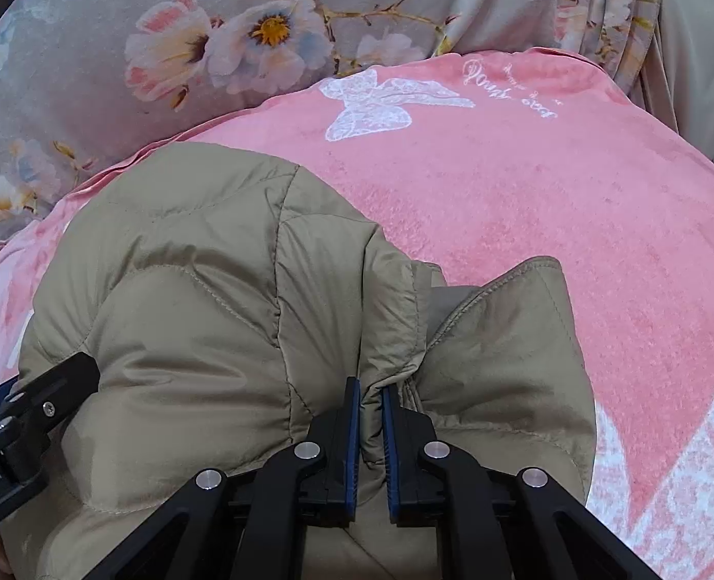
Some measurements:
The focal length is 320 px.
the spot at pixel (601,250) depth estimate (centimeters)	17
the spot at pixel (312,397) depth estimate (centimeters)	10
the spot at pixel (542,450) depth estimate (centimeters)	8
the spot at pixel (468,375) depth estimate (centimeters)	10
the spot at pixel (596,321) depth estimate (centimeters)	14
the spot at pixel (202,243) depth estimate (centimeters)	11
